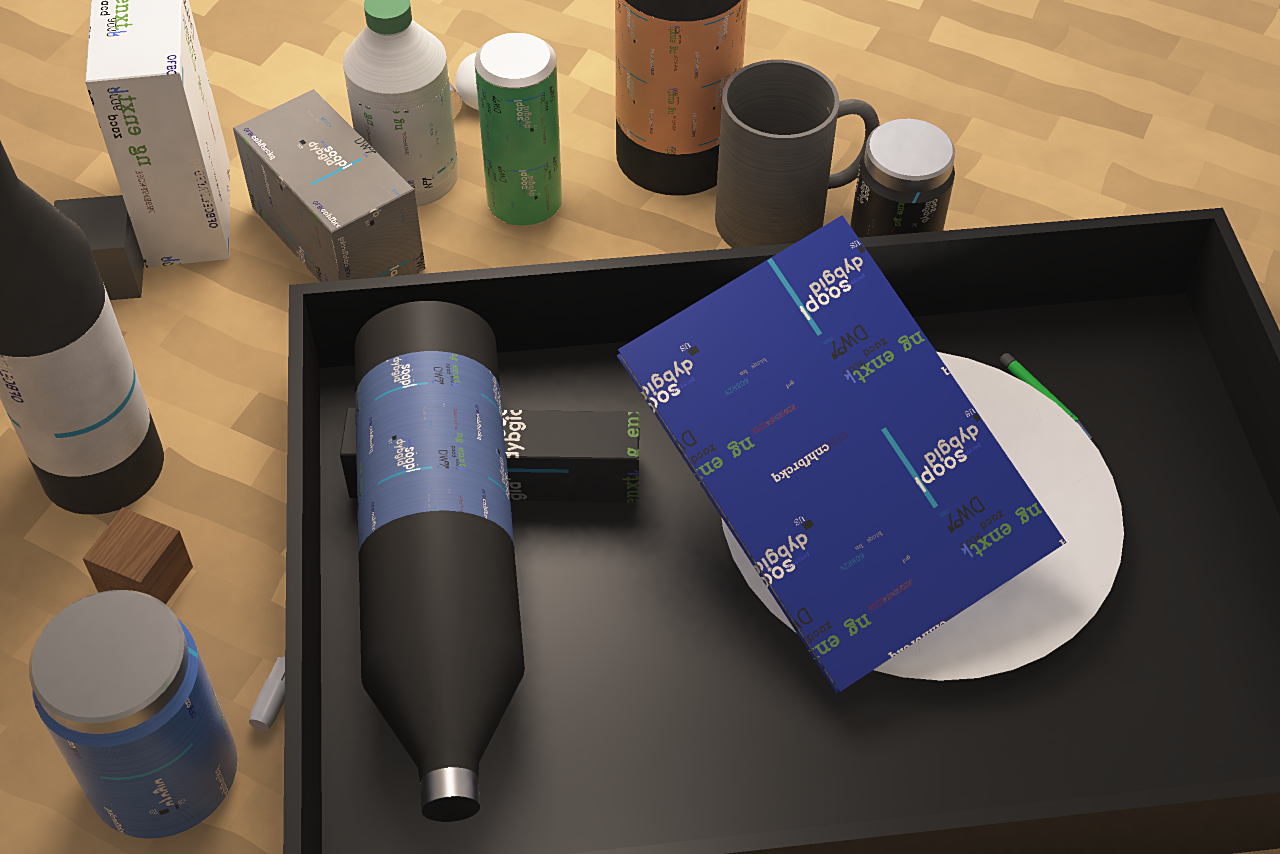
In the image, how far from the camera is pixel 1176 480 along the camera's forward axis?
3.432 feet

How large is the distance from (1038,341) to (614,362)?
0.923 ft

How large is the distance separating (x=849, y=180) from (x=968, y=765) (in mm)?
434

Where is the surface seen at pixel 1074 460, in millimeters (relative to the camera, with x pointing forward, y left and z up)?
(1038, -268, -21)

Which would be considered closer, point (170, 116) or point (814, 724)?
point (814, 724)

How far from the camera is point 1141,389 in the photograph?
1.090 m

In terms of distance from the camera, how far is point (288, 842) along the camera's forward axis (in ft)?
2.692

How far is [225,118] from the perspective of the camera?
1245mm

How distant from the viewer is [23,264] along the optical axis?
0.872 m

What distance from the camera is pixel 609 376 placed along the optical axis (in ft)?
3.589

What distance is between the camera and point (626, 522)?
1.024m

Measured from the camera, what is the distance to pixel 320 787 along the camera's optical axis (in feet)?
2.990

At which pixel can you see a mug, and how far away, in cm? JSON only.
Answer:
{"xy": [779, 169], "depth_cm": 109.4}

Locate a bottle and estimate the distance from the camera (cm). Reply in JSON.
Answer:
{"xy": [403, 98], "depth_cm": 111.2}

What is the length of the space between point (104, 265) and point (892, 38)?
2.018 feet

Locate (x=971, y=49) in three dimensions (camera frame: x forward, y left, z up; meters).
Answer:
(1.299, -0.256, 0.291)

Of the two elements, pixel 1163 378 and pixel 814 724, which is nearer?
pixel 814 724

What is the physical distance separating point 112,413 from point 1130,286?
659mm

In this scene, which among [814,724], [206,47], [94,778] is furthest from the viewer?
[206,47]
